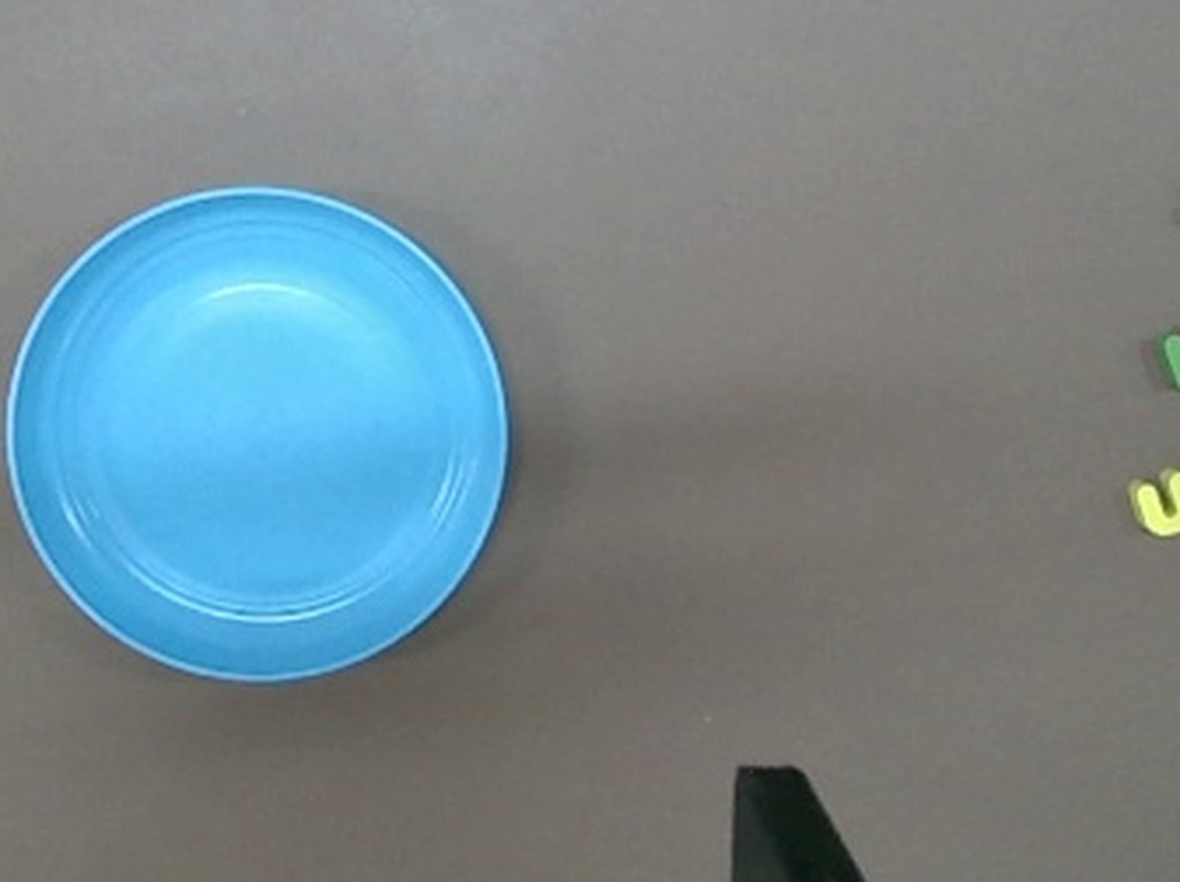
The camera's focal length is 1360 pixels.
### width of the blue plate in mm?
196 mm

### What depth does the camera see the blue plate at in mm?
552 mm

